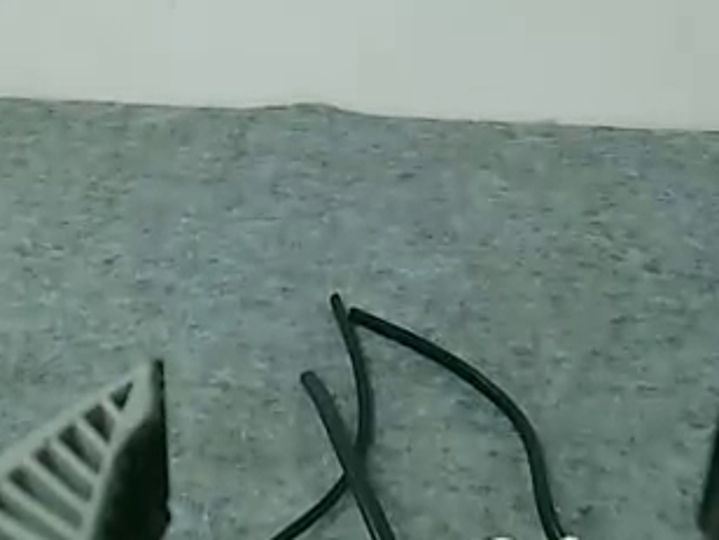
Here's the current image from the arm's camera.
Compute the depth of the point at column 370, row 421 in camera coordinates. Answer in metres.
0.323 m
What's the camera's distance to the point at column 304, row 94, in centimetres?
48.9 cm
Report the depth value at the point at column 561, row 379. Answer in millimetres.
340 mm
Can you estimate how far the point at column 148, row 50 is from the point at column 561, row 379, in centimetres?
25.6 cm
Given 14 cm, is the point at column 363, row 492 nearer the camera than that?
No
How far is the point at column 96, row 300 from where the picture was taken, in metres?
0.374 m
